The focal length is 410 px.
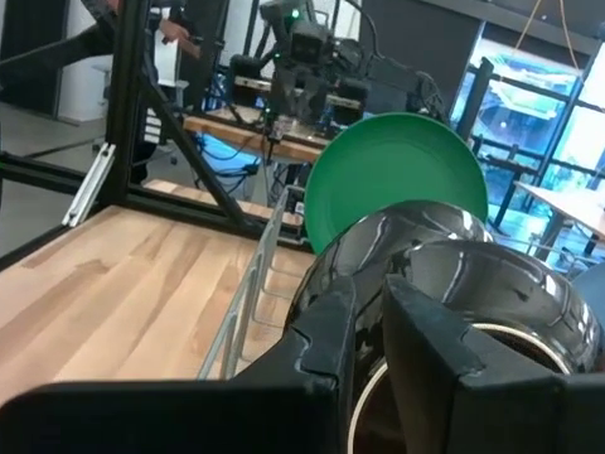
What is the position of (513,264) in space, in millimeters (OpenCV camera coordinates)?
(122, 22, 226)

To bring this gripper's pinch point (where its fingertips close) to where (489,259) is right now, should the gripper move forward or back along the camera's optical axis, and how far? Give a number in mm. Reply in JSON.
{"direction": "forward", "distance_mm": 119}

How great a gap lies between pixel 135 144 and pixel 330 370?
0.74 meters

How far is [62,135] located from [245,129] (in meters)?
2.44

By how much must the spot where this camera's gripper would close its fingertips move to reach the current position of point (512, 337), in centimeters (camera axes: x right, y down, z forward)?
(8.8, 4.0, 9.5)

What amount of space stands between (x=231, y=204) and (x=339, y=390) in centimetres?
70.1

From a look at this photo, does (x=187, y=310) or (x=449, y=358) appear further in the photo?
(x=187, y=310)

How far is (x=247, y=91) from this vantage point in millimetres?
555

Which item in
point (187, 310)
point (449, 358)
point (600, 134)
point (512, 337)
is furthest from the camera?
point (600, 134)

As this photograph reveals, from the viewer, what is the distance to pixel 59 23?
11.679 ft

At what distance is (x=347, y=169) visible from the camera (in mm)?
550

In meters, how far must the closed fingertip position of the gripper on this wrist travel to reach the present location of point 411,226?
0.16

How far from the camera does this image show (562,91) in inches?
164.78

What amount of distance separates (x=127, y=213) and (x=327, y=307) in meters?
0.72

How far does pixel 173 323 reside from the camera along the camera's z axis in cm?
48.7

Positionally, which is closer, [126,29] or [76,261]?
[76,261]

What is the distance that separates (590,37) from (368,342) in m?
5.32

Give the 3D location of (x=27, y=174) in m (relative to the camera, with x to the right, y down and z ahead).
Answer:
(-0.467, -0.089, 0.738)

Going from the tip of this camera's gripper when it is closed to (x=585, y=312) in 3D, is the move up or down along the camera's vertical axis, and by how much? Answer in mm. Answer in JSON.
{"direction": "down", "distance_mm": 32}

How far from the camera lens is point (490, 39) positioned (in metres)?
4.32

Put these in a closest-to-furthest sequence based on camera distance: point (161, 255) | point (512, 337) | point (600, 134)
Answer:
1. point (512, 337)
2. point (161, 255)
3. point (600, 134)

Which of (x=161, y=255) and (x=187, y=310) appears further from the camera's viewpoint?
(x=161, y=255)

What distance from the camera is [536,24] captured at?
415.2 centimetres

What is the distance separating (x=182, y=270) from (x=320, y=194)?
0.754 feet

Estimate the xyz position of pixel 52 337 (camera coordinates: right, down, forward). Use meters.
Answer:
(-0.246, 0.109, 0.426)

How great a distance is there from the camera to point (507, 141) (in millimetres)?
4386

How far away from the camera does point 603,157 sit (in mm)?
4168
